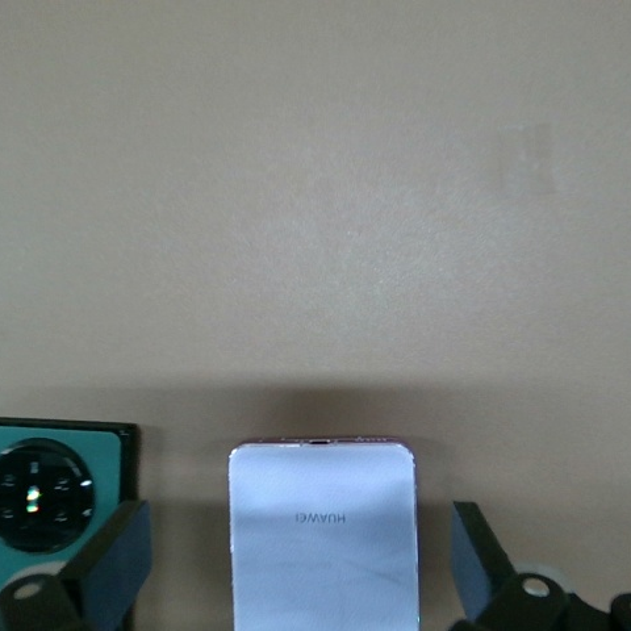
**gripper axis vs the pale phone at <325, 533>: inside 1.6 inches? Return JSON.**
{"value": true}

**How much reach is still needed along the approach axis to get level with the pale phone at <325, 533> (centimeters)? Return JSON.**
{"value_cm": 1.8}

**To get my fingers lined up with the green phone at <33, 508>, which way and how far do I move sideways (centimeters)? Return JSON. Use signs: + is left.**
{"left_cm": 11.1}

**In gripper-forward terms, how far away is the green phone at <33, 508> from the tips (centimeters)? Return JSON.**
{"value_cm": 3.9}

